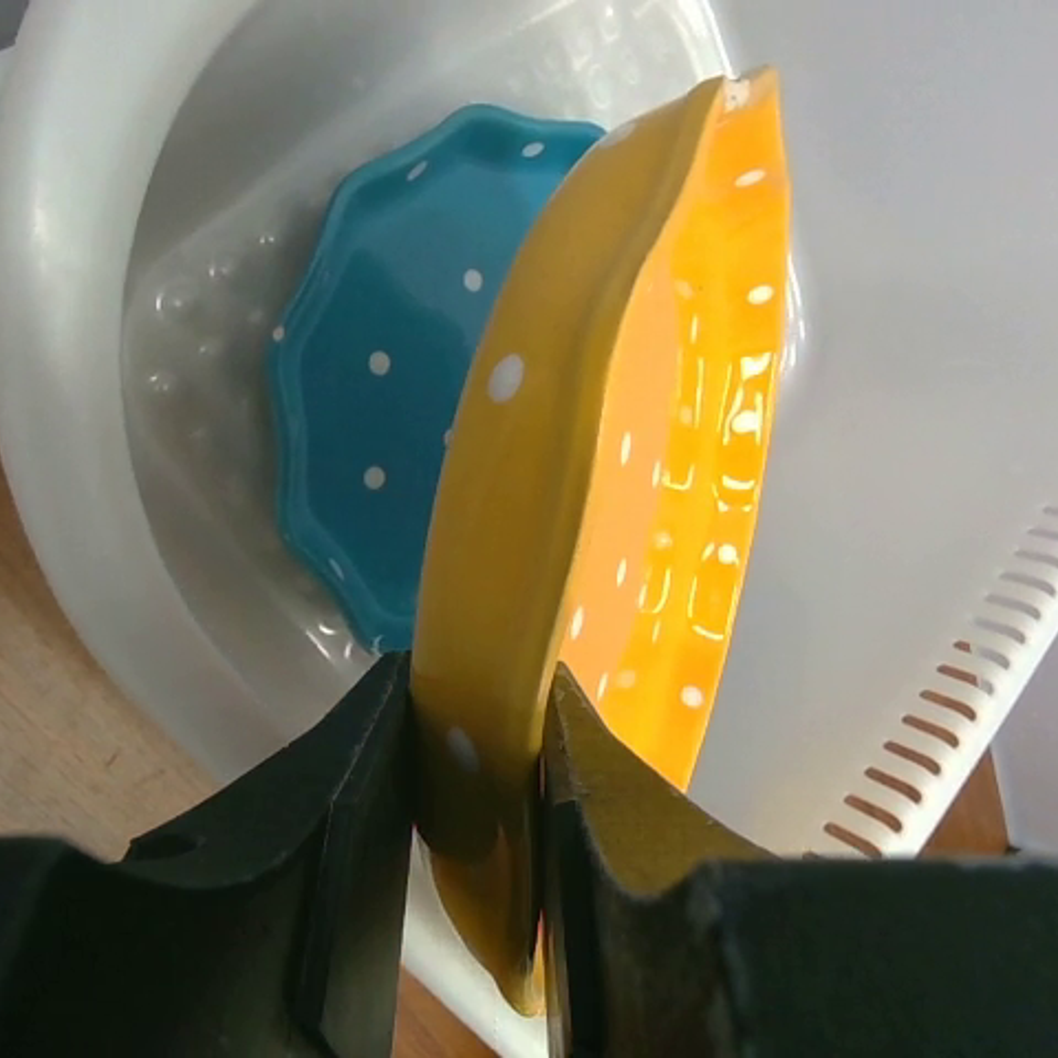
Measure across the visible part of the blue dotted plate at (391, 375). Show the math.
Actual size ≈ 15.2 cm
Edges: (311, 571), (484, 107)
Size in pixels = √((484 − 311)² + (571 − 107)²) = 495 px
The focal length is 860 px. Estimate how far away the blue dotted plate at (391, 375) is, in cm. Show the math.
Depth = focal length × actual size ÷ size in pixels = 860 × 15.2 ÷ 495 = 26.4 cm
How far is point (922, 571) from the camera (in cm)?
32.1
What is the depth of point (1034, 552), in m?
0.308
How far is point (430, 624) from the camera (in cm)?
11.5
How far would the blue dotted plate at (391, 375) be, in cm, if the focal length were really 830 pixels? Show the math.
Depth = focal length × actual size ÷ size in pixels = 830 × 15.2 ÷ 495 = 25.5 cm
